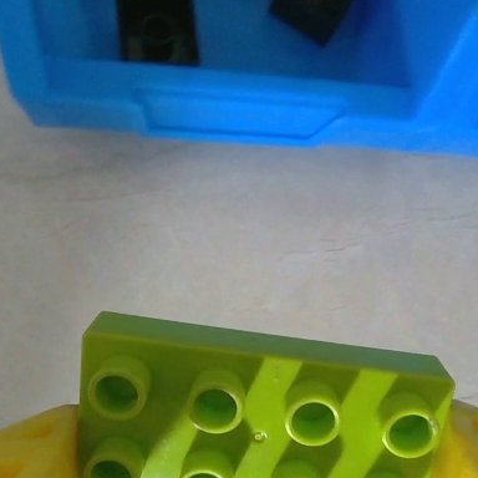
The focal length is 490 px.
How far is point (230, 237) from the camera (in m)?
0.22
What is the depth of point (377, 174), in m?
0.24
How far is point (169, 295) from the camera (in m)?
0.21
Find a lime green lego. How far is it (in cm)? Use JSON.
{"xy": [212, 418], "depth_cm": 8.1}
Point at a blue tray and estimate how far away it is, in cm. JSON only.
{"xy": [413, 69], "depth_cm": 18.2}
